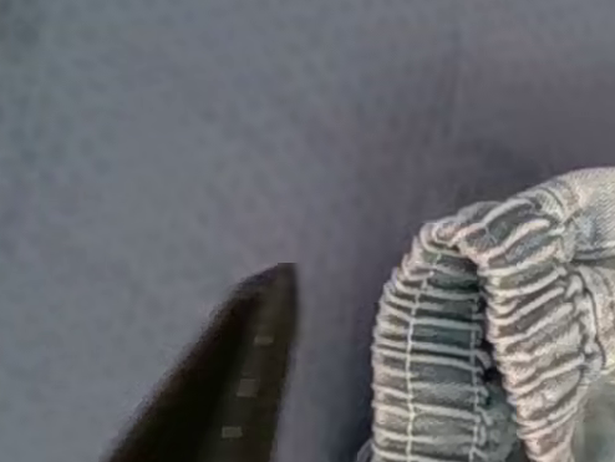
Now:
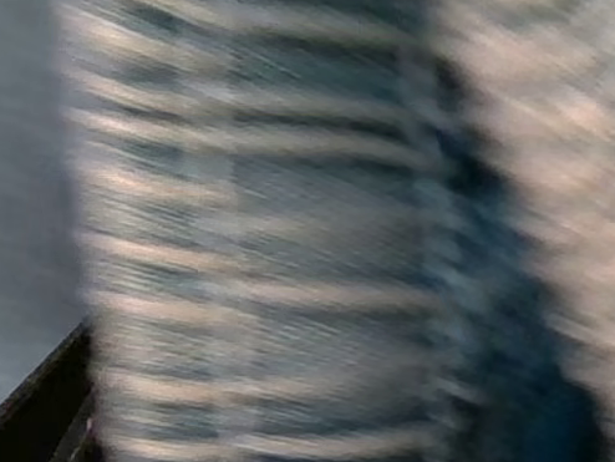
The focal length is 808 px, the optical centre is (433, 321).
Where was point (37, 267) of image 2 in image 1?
[320, 407]
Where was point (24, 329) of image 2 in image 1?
[309, 432]
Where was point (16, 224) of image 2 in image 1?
[315, 389]
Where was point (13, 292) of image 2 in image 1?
[308, 416]
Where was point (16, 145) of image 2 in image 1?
[322, 357]
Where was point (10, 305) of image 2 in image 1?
[306, 422]
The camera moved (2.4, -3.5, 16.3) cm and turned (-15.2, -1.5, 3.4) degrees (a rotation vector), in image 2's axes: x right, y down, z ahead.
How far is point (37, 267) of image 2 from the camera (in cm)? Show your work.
In image 1: (320, 407)
Lens distortion: small
Without the rotation = (320, 407) rotated by (15.2, 1.5, -3.4) degrees = (340, 197)
Shift in x = 340 − 37 = 303 px
Pixels from centre = 340 − 433 = -93 px
Depth = (focal length × move right − pixels from centre × move ahead) ÷ shift = (808 × 2.4 − (-93) × 16.3) ÷ 303 = (1939.2 − (-1515.9)) ÷ 303 = 3455.1 ÷ 303 = 11.4 cm
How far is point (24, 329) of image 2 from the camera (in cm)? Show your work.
In image 1: (309, 432)
Lens distortion: small
Without the rotation = (309, 432) rotated by (15.2, 1.5, -3.4) degrees = (331, 223)
Shift in x = 331 − 24 = 307 px
Pixels from centre = 331 − 433 = -102 px
Depth = (focal length × move right − pixels from centre × move ahead) ÷ shift = (808 × 2.4 − (-102) × 16.3) ÷ 307 = (1939.2 − (-1662.6)) ÷ 307 = 3601.8 ÷ 307 = 11.7 cm
